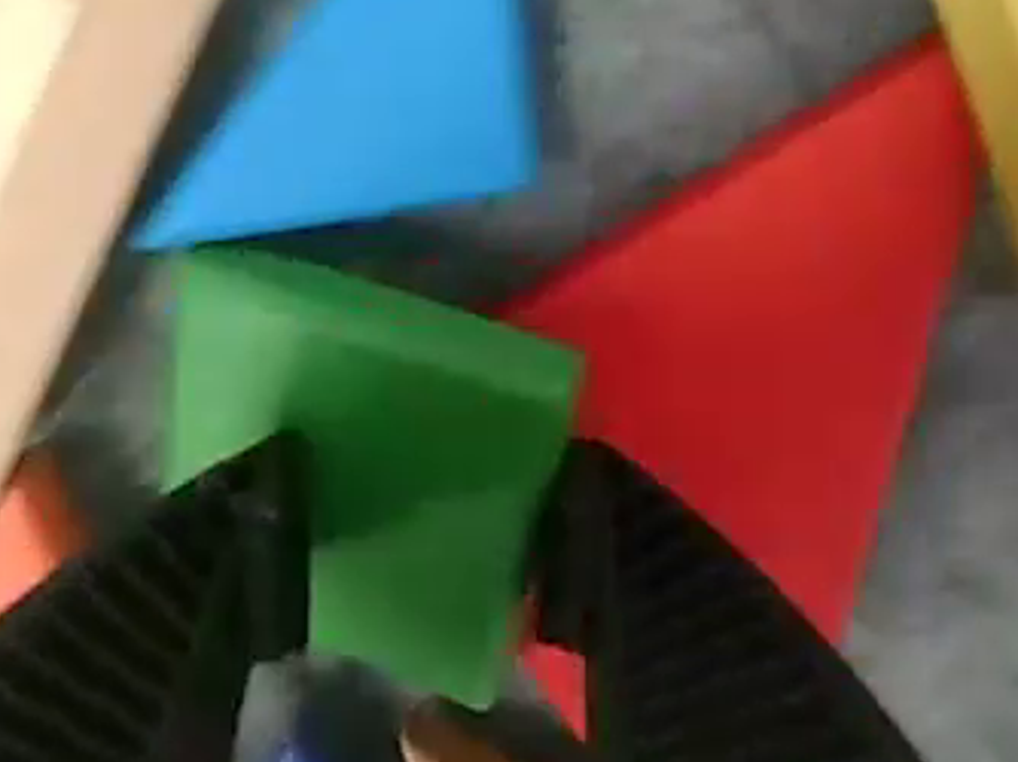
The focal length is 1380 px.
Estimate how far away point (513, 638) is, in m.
0.12
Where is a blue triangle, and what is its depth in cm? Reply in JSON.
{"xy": [376, 83], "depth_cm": 11.2}
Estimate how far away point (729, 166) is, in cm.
11.9
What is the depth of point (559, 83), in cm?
12.1
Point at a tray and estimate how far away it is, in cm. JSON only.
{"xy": [123, 96], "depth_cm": 11.1}
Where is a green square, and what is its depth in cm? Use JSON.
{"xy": [376, 431], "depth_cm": 11.4}
